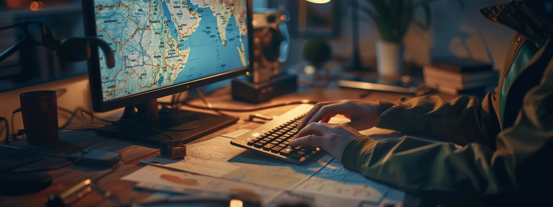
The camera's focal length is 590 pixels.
From one end to the other, the monitor stand is roughly 0.32 meters.
Measured from the camera, the vintage camera located at <266, 59> is 1.77 meters away.
The overall length of the vintage camera located at <266, 59> works out to 0.28 meters.
